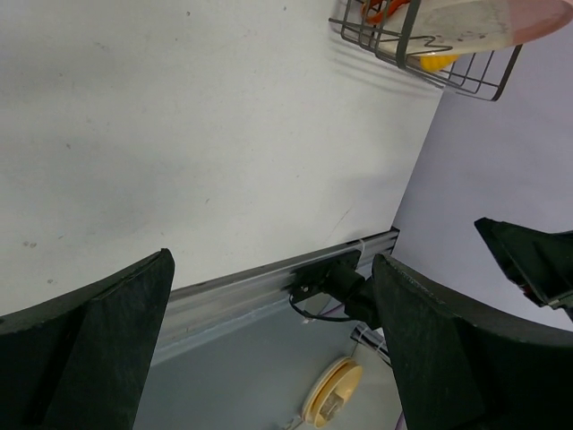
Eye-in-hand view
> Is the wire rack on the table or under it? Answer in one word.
On
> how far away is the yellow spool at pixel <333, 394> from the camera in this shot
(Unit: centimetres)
90.6 centimeters
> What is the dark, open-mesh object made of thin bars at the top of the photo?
It is a wire rack or basket.
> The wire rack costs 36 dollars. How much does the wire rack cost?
36 dollars
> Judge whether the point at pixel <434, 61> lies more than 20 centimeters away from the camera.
Yes
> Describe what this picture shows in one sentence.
A gripper's two dark fingers reach over a pale tabletop with a wire rack holding a large pale object at one corner, with a grey floor and some equipment below the table's edge.
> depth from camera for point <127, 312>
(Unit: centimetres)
10.7 centimeters
